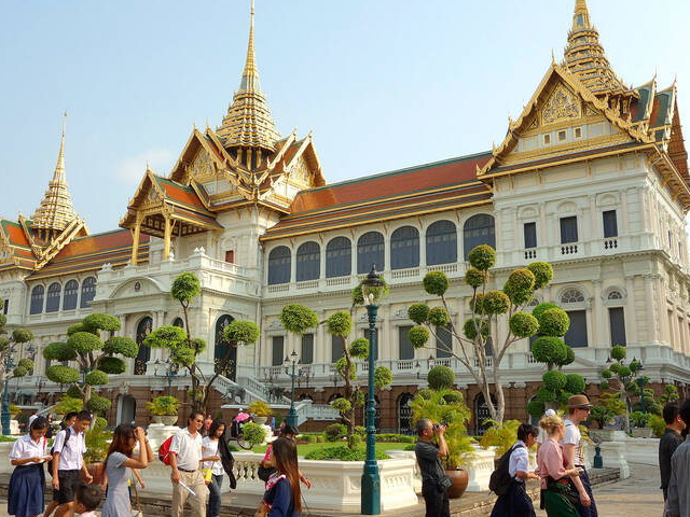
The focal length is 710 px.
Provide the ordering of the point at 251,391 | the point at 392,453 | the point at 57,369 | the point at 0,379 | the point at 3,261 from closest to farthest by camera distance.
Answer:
the point at 392,453
the point at 0,379
the point at 57,369
the point at 251,391
the point at 3,261

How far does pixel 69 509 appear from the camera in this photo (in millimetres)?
8979

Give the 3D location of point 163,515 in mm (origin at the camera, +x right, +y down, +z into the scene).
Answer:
(-3008, 4256, 11770)

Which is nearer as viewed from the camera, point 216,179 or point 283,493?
point 283,493

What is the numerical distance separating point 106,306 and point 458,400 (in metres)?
23.3

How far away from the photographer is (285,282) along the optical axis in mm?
39347

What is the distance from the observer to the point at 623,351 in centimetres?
2626

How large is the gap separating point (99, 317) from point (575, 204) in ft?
68.1

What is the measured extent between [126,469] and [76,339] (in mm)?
23120

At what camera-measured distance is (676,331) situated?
1243 inches

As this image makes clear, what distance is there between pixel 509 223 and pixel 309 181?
54.7 ft

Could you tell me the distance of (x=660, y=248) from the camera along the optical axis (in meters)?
29.6

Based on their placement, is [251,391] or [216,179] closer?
[251,391]

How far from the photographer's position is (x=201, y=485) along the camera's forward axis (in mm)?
9388

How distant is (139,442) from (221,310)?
3034 cm

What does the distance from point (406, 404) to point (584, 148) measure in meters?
13.9

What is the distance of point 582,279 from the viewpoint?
99.1 ft

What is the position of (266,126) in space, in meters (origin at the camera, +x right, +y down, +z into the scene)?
(-5.01, -8.45, 45.75)

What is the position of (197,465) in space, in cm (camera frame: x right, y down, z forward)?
(-195, 275, 944)

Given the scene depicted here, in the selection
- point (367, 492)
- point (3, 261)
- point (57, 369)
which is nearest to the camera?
point (367, 492)

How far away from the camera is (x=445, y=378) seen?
1055 inches

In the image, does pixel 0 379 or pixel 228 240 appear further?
pixel 228 240

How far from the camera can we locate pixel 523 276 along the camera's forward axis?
69.8 ft
